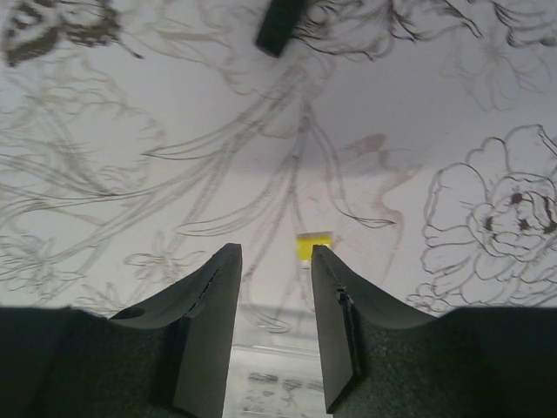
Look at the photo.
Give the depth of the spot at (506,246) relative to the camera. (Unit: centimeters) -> 19.4cm
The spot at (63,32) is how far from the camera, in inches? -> 6.4in
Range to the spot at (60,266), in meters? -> 0.201m
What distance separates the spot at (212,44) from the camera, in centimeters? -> 16.3cm
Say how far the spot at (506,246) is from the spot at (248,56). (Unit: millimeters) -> 176mm
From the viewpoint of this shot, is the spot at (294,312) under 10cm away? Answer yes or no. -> No
